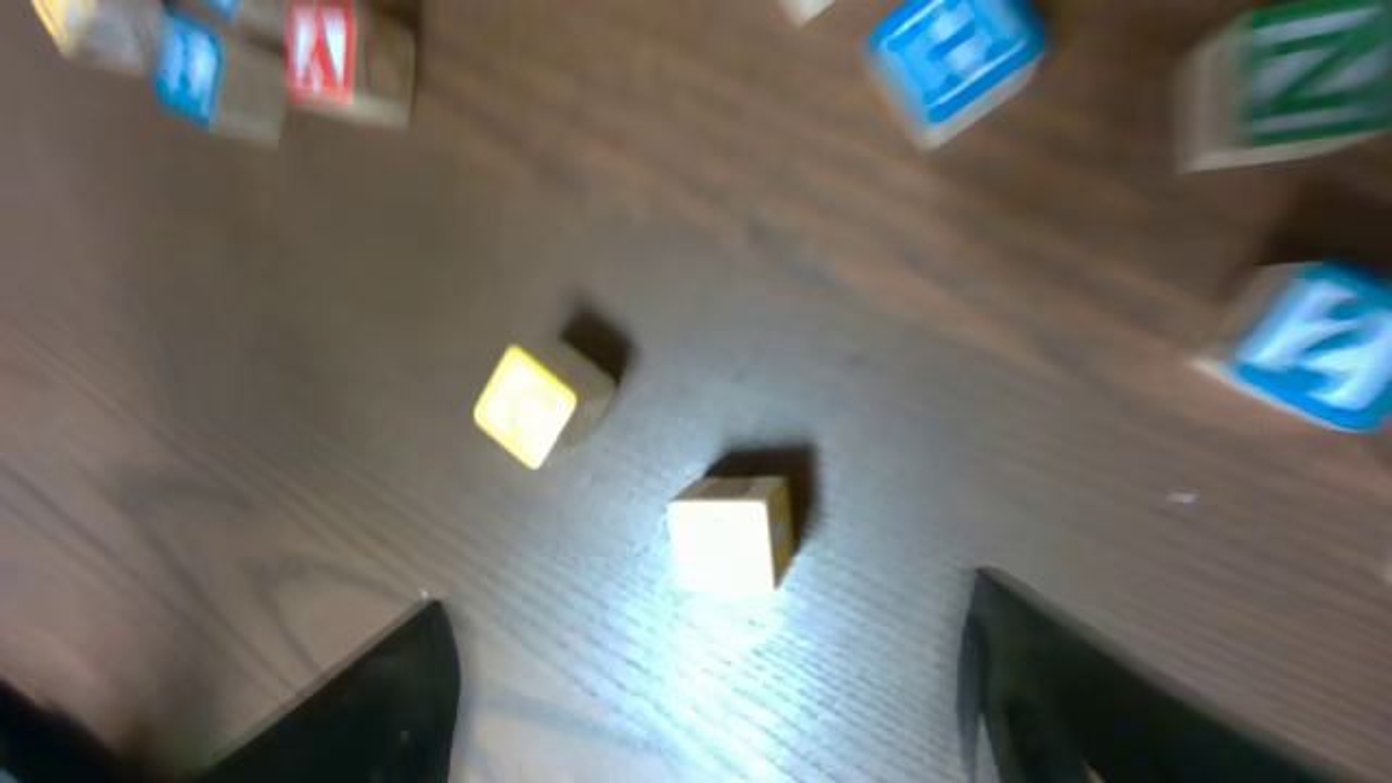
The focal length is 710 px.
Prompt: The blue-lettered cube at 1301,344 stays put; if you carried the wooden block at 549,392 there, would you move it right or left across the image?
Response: right

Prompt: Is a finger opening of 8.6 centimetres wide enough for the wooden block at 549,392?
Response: yes

